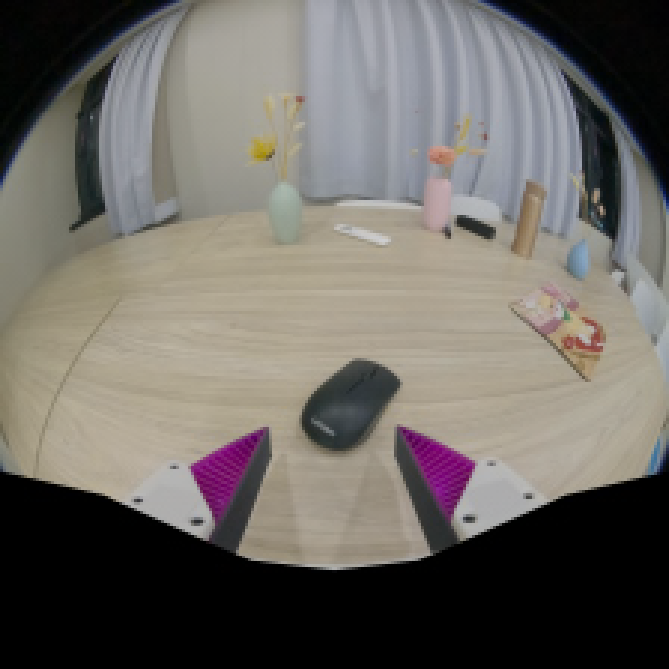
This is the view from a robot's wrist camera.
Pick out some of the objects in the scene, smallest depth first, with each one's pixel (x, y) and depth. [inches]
- black computer mouse: [344, 410], 8.2 in
- yellow flower: [261, 147], 15.1 in
- brown bottle: [533, 198], 17.0 in
- pink flower: [446, 156], 17.8 in
- green vase: [285, 207], 18.4 in
- pink vase: [437, 192], 21.2 in
- white remote control: [362, 234], 21.6 in
- black case: [467, 222], 25.2 in
- white chair: [485, 210], 42.1 in

